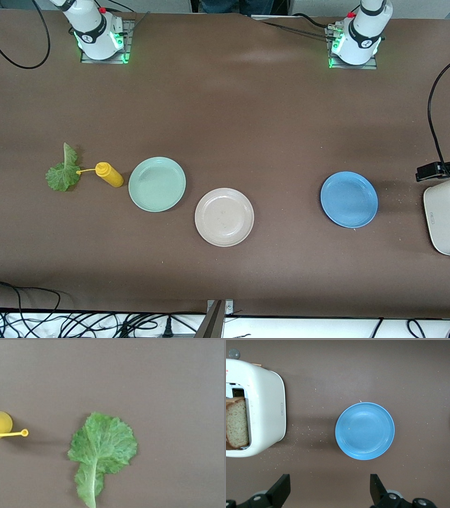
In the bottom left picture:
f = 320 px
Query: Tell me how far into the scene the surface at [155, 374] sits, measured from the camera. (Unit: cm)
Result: Depth: 58.7 centimeters.
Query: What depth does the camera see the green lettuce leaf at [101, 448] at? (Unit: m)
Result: Roughly 0.577 meters.
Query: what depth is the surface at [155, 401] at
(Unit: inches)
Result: Somewhere near 23.3 inches.
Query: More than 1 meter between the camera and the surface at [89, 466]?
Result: no
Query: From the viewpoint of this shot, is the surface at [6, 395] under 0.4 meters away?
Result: no
